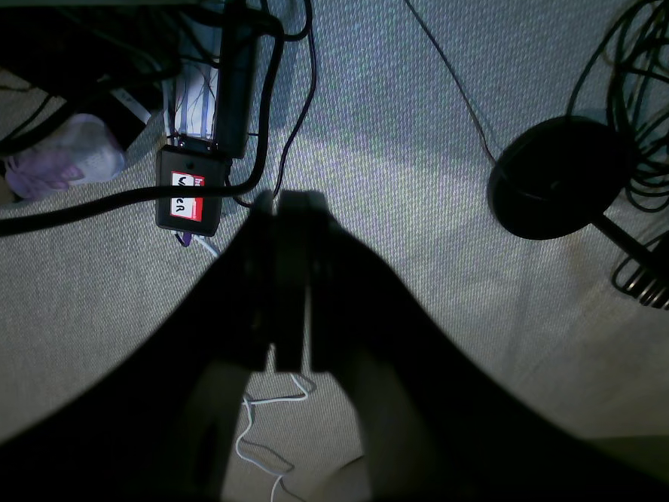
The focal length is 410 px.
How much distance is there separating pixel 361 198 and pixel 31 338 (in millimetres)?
507

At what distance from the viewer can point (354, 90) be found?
45.7cm

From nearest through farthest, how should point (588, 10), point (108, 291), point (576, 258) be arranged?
point (588, 10) → point (108, 291) → point (576, 258)

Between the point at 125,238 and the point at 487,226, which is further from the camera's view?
the point at 487,226

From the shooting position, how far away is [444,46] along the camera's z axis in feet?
1.428

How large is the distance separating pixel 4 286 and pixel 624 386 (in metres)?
1.027

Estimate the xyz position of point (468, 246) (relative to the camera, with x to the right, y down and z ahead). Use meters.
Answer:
(0.185, -0.005, 0.596)

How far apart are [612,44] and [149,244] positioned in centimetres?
55.1

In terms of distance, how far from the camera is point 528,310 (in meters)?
0.678

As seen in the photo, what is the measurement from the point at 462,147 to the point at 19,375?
0.710 m

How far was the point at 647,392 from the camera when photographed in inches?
32.01

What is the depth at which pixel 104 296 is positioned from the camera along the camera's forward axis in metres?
0.529

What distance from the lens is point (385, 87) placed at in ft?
1.508

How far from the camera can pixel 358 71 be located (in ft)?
1.461

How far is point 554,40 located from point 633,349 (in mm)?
567

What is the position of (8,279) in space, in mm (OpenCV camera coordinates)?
(-425, 37, 499)

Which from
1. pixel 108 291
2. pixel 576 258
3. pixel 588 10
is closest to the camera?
pixel 588 10

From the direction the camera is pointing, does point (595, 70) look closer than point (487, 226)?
Yes

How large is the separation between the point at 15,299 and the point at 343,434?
1.922ft

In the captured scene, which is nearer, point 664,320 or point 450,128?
point 450,128

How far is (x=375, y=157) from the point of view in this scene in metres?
0.504

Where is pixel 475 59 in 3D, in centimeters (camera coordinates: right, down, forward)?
(14.4, -19.8, 44.5)

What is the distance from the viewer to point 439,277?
617mm
